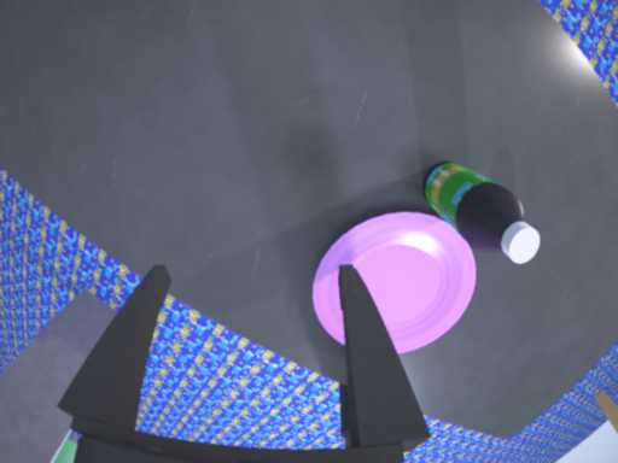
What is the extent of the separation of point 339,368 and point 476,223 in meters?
0.356

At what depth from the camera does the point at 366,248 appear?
1.317ft

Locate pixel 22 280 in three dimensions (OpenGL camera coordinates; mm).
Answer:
(-2030, -346, -1579)

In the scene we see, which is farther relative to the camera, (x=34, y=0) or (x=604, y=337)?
(x=604, y=337)

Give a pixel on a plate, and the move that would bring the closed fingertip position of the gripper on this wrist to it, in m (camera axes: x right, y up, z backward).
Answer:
(401, 276), offset (0.153, -0.044, -0.285)

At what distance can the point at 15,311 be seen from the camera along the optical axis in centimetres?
171.4

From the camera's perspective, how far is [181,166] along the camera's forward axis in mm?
377

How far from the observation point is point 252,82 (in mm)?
336

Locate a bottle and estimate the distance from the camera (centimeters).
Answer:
[479, 211], 24.2 centimeters

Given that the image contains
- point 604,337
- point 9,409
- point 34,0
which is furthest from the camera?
point 9,409

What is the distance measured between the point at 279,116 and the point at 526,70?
330 millimetres

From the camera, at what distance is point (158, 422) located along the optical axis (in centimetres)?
203.6

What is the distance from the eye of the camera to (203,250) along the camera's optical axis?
1.378 ft

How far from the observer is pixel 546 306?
1.450ft

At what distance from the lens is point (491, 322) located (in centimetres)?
45.4

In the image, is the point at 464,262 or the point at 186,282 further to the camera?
the point at 186,282

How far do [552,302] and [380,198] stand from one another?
38.5 centimetres

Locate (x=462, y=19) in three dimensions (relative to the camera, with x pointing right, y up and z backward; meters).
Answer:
(0.186, 0.256, -0.292)

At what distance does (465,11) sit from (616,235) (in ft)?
1.547
